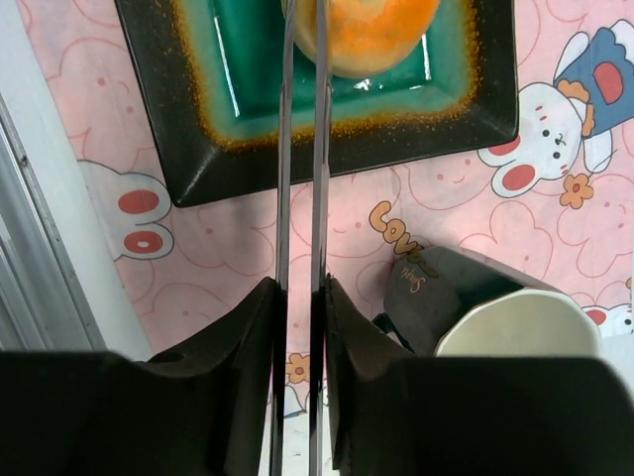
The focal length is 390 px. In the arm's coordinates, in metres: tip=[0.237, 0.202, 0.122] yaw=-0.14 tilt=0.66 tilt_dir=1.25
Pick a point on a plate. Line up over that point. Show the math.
Plate: at (205, 55)
Going straight down, the gripper lands at: (285, 231)
Gap right in the picture ≈ -0.043 m
Gap up in the picture ≈ 0.102 m
Picture right, in the arm's axes = (cos(yaw), sin(yaw)) = (cos(-0.14), sin(-0.14)) = (0.990, -0.140)
Picture up, in the arm's axes = (-sin(yaw), cos(yaw)) = (0.140, 0.990)
Move = gap right * picture right + gap up * picture up = -0.043 * (0.990, -0.140) + 0.102 * (0.140, 0.990) = (-0.028, 0.107) m
New position = tip + move = (0.237, 0.202) + (-0.028, 0.107) = (0.209, 0.309) m
Length of the move = sqrt((-0.028)^2 + 0.107^2) = 0.111 m
Lined up already (within 0.02 m)? 0.111 >= 0.02, so no
